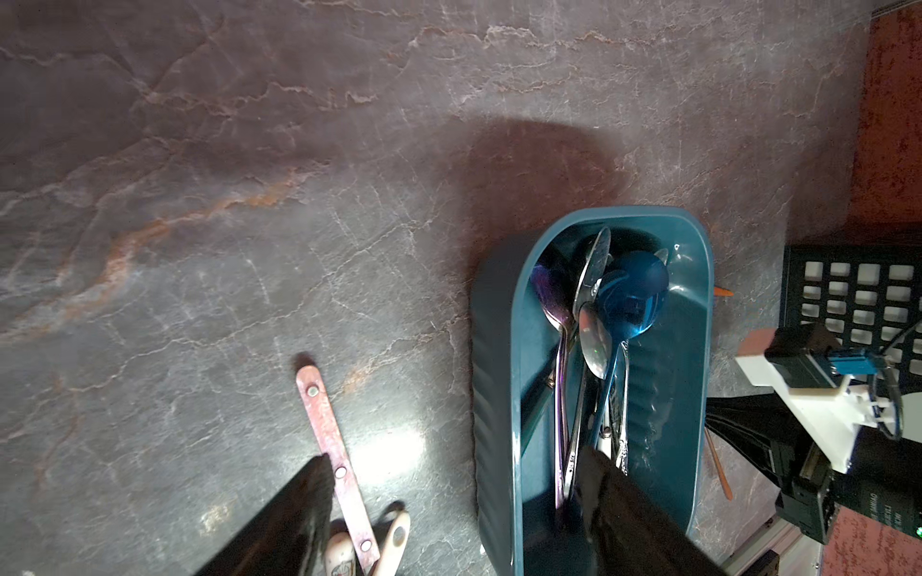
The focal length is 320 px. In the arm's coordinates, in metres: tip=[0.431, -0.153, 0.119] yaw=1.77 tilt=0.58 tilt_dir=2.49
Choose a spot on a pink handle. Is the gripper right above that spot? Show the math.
Pink handle: pixel (327, 434)
Where the gripper would land: (377, 362)
Error right in the image ≈ -0.029 m
Error up in the image ≈ -0.029 m
Image right, in the arm's axes = (cos(yaw), sin(yaw)) = (cos(1.77), sin(1.77)) = (-0.198, 0.980)
Image up, in the arm's axes = (-sin(yaw), cos(yaw)) = (-0.980, -0.198)
Move = error right · image right + error up · image up = -0.029 · (-0.198, 0.980) + (-0.029) · (-0.980, -0.198) = (0.034, -0.023) m
Target = tip + move = (0.431, -0.153) + (0.034, -0.023) = (0.465, -0.176) m
Distance to move = √(0.034² + (-0.023)²) = 0.041 m
Lined up (within 0.02 m)? 0.041 ≥ 0.02, so no
